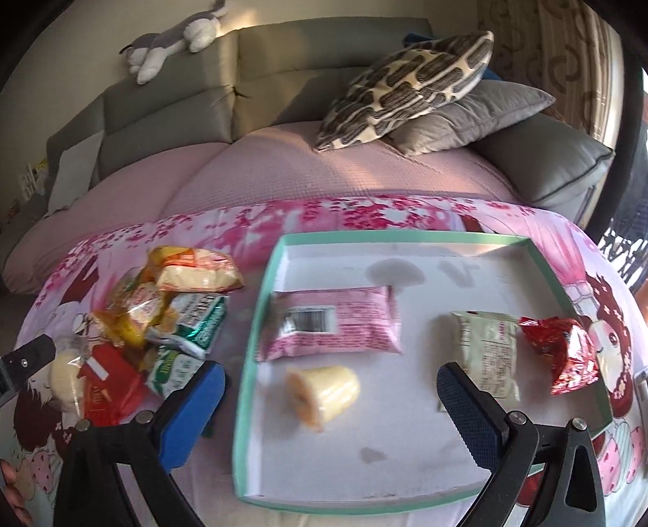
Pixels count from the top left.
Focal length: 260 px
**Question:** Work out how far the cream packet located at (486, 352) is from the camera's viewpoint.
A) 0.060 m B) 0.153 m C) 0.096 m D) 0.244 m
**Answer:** B)

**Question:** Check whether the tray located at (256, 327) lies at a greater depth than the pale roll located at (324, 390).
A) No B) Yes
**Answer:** B)

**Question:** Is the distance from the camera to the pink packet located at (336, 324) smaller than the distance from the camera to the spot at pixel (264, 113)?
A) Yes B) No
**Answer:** A)

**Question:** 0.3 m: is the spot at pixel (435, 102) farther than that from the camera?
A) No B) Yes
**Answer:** B)

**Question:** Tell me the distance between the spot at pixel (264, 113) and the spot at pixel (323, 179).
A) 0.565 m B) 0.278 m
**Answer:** A)

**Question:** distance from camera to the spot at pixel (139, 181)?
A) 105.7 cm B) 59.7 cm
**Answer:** B)

